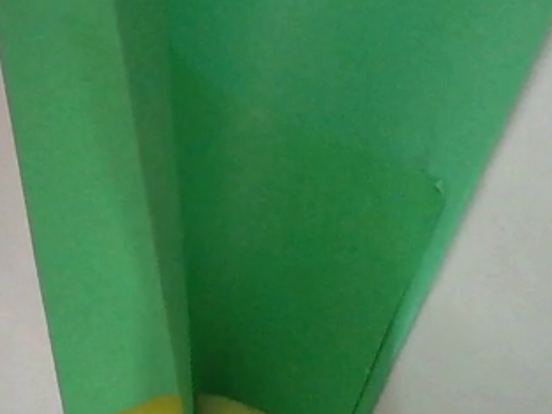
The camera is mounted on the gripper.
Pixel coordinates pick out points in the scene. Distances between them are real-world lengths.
The direct distance between the spot at pixel (184,358) and the spot at pixel (489,326) works out to 4.1 cm.
The z-distance from the camera to the spot at pixel (263,406) is 9.5 cm.
The spot at pixel (424,203) has a depth from the camera of 8.8 cm.
The camera sees the spot at pixel (508,0) at a depth of 8.6 cm.
From where the picture was taken, the spot at pixel (489,326) is about 8.4 cm away.
The range from the camera to the spot at pixel (519,321) is 8.2 cm.
Relative to the camera, the spot at pixel (265,302) sits at a depth of 9.6 cm.
The range from the camera to the spot at pixel (184,358) is 9.9 cm.
